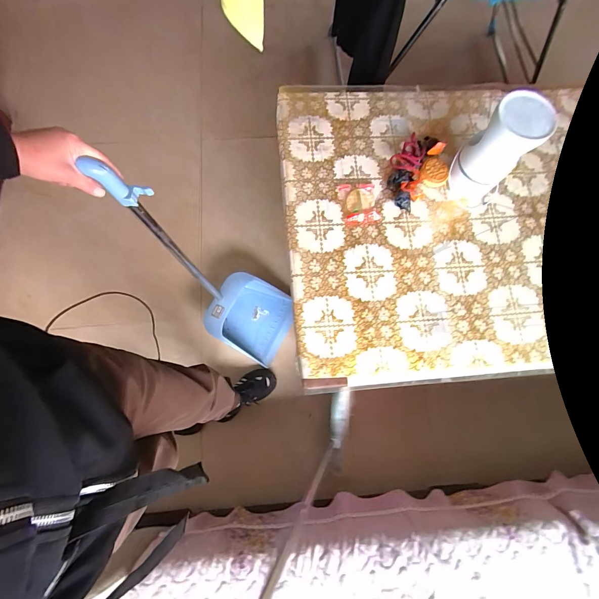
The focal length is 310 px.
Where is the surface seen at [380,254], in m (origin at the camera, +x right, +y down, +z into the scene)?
(0.197, -0.109, 0.755)

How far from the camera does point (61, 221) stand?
118.2 centimetres

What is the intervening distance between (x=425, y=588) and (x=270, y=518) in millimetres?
362

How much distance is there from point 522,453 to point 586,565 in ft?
0.855

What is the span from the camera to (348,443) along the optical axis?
0.944 metres

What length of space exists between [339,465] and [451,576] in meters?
0.353

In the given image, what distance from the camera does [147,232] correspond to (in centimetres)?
117.3

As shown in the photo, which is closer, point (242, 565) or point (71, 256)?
point (242, 565)

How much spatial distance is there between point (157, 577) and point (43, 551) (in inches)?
24.03

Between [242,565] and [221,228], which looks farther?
[221,228]

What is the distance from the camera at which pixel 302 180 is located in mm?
792

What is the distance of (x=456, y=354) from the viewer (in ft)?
2.322

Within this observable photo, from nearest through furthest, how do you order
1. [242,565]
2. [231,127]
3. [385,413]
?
[242,565]
[385,413]
[231,127]

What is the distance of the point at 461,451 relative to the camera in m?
0.857

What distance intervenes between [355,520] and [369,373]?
1.139 feet

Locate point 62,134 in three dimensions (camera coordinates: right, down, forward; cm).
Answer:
(-28.3, -19.8, 37.1)

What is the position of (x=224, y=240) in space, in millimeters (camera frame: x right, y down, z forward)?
(-301, -238, 1245)

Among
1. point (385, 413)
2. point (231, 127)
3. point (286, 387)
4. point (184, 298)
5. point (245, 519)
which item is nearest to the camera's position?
point (245, 519)

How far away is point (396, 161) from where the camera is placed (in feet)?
2.518

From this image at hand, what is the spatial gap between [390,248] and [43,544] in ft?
2.425

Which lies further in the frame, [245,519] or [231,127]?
[231,127]

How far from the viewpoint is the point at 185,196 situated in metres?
1.326

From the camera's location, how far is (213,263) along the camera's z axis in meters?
1.218
